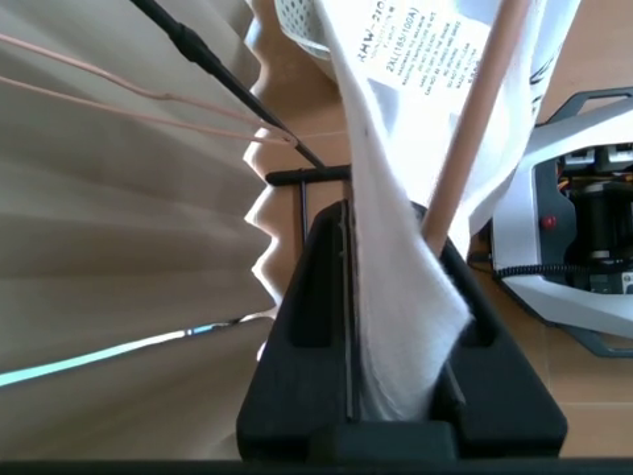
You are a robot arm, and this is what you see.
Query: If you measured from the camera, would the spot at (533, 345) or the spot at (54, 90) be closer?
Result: the spot at (54, 90)
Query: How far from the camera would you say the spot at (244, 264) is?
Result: around 127.0 cm
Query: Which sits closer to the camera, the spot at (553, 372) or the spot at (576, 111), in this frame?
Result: the spot at (576, 111)
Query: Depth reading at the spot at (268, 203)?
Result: around 138.2 cm
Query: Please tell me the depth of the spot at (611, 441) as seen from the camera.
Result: around 111.8 cm
